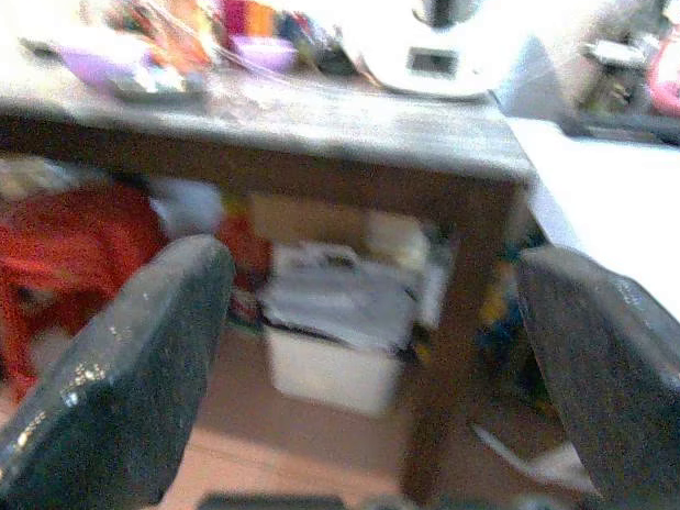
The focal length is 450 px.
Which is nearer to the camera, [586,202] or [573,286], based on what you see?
[573,286]

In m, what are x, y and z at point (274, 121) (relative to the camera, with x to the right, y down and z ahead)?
(-0.089, -0.180, 0.595)

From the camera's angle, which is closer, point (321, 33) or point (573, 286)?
point (573, 286)

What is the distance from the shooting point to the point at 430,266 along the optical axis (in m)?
1.163

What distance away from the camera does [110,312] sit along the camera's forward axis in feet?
0.219

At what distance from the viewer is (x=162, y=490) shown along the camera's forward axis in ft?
0.236

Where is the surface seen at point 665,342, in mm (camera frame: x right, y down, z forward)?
(47, 13, 63)

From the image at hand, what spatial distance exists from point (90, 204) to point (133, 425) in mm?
1019

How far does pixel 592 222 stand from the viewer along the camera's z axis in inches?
14.18

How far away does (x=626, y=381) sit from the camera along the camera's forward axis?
2.60 inches

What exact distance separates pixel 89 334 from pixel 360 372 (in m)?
0.986

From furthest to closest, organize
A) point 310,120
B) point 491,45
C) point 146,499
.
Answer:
1. point 491,45
2. point 310,120
3. point 146,499

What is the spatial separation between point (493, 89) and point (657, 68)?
26.2 cm

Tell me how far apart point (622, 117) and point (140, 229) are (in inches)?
35.25

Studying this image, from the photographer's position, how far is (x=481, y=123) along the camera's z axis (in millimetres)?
689

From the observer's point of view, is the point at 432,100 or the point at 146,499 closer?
the point at 146,499

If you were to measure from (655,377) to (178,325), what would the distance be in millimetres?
71

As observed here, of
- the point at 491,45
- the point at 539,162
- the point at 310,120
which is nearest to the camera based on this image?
the point at 539,162

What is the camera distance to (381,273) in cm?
113.4

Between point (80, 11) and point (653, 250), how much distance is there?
1.486m

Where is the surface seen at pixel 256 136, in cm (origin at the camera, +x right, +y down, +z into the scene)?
(-10.5, -14.9, 55.8)

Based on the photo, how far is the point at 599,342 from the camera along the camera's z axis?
0.072 metres

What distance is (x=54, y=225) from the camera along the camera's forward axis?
0.878m
